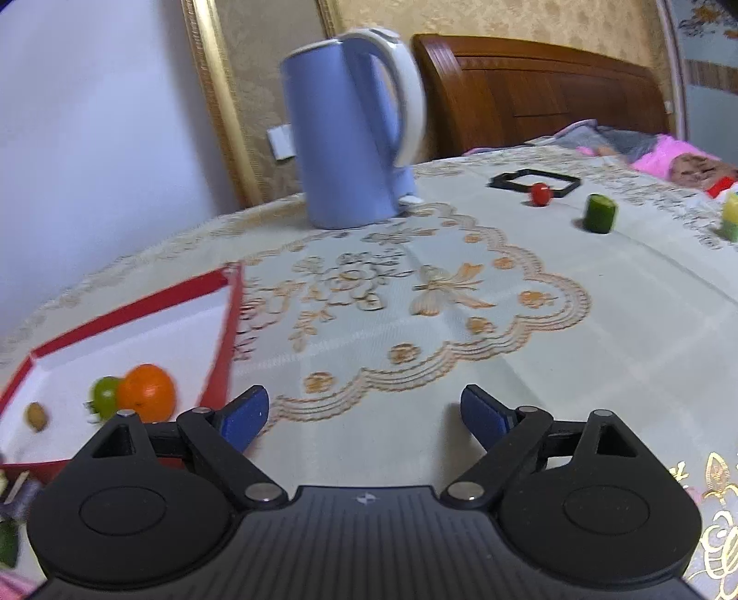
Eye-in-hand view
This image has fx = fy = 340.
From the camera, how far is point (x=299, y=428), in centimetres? 17.2 cm.
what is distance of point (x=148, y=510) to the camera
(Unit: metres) 0.044 m.
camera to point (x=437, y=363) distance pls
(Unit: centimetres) 18.9 cm.
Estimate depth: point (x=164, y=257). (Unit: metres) 0.511 m.
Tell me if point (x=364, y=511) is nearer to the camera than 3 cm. Nope.
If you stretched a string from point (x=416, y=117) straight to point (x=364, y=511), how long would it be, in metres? 0.356 m.
